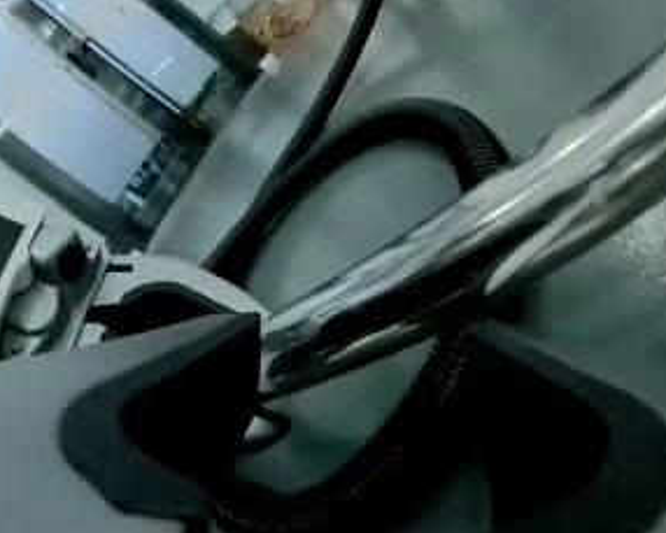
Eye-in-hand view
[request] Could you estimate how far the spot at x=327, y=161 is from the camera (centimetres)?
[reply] 47.0 cm.
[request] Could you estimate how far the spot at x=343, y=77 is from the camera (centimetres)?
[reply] 56.4 cm.
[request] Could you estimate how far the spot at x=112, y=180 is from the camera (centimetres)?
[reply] 206.2 cm.
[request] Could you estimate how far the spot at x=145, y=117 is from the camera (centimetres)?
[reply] 215.4 cm.
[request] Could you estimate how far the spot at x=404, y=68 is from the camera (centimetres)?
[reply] 45.5 cm.
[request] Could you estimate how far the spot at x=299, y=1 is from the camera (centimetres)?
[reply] 233.3 cm.
